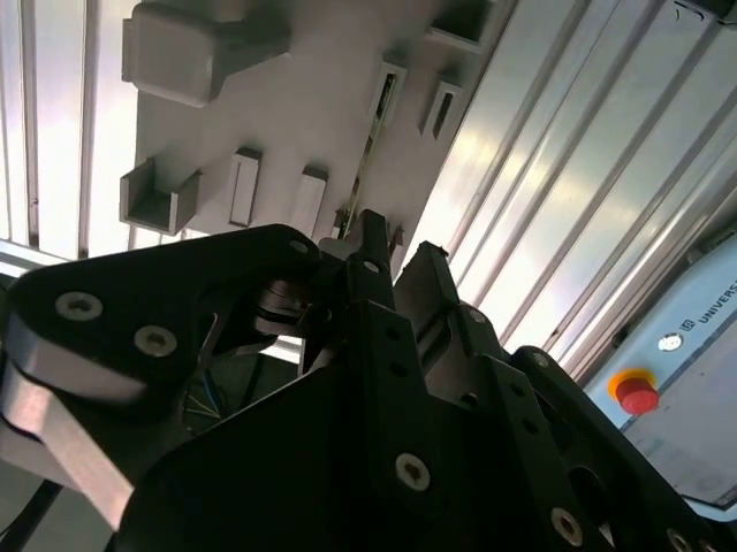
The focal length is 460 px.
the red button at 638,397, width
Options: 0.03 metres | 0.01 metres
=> 0.03 metres
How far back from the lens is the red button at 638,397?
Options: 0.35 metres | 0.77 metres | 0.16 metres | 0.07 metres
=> 0.35 metres
